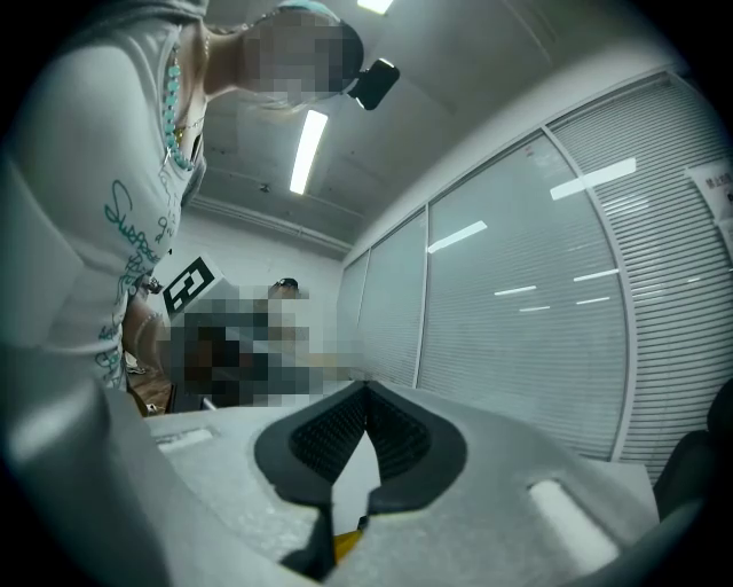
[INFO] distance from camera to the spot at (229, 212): 229.7 centimetres
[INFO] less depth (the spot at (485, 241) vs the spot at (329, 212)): the spot at (485, 241)
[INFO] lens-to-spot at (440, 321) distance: 108.5 centimetres
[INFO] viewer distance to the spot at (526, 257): 67.0 centimetres
